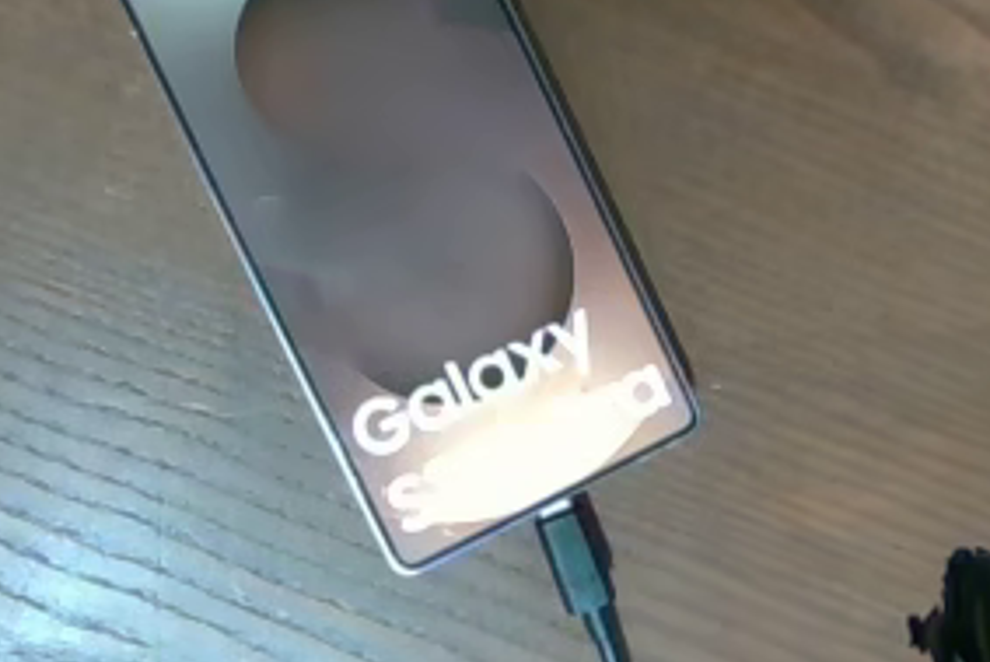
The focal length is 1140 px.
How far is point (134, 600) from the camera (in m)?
0.255
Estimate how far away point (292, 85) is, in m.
0.251
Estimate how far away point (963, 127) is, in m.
0.279
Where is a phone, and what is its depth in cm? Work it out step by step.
Pixel: (390, 155)
Opposite edges: (239, 247), (557, 99)
Apparent size = √((557 - 239)² + (247 - 99)²) = 351 px
Physical size ≈ 7.8 cm
Depth = focal length · physical size / apparent size = 1140 · 7.8 / 351 = 25.3 cm
